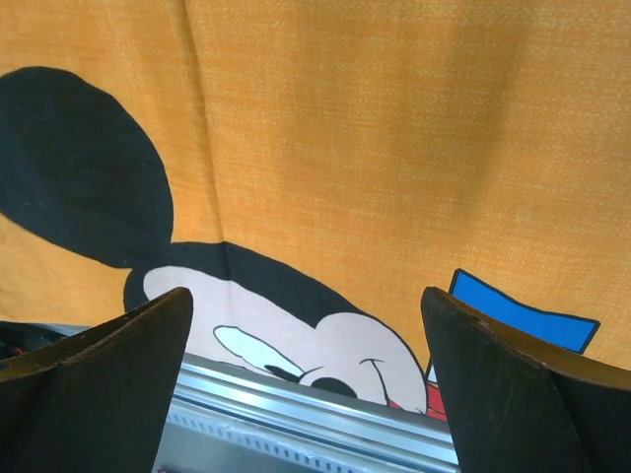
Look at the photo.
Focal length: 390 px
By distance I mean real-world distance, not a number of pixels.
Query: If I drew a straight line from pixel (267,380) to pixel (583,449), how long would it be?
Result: 0.290 meters.
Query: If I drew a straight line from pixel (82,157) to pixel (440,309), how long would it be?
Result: 0.223 meters.
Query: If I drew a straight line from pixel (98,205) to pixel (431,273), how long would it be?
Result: 0.216 meters.
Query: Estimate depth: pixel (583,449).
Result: 0.063 meters.
